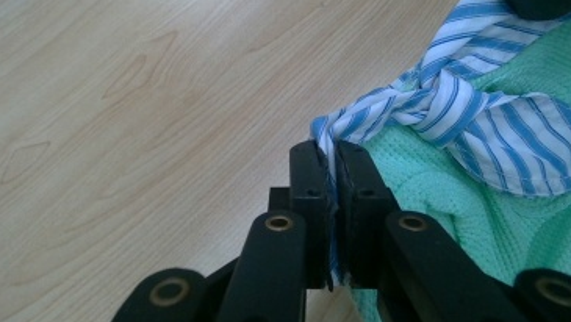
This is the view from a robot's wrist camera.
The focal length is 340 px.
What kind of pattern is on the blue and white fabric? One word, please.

Stripes

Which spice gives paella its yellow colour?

Saffron

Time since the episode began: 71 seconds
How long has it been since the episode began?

71 seconds

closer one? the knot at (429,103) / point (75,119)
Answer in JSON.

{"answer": "knot at (429,103)"}

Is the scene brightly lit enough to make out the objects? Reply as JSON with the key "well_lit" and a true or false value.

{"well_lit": true}

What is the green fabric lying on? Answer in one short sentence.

The green fabric is lying on a light wood-grain surface.

